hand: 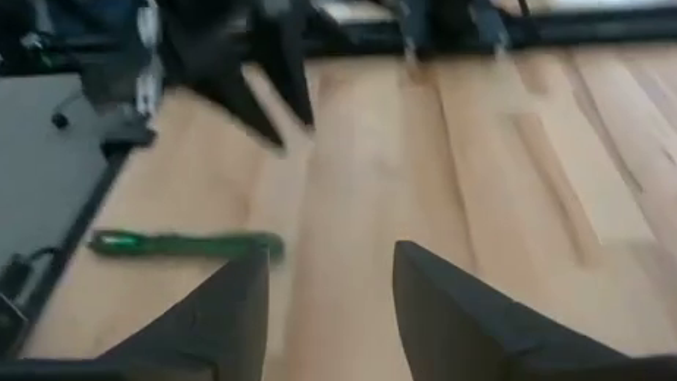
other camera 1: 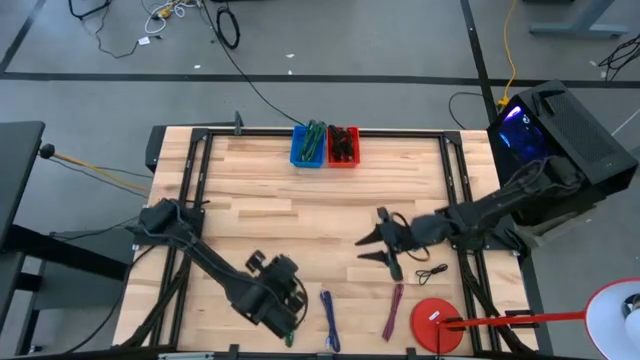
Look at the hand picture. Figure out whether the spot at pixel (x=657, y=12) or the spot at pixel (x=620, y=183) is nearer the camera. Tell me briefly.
The closer one is the spot at pixel (x=620, y=183).

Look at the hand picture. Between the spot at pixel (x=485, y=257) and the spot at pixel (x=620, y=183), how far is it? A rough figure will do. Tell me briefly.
I get 147mm.

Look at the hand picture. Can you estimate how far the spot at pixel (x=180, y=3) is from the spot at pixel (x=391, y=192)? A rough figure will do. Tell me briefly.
Estimated: 252mm.

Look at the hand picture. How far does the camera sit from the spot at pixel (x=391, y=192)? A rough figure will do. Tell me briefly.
Its depth is about 430mm.

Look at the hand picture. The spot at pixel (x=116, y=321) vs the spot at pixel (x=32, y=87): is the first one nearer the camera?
Yep.

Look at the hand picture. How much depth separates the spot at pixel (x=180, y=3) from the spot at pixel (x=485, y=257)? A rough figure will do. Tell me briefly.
Around 137mm, I think.

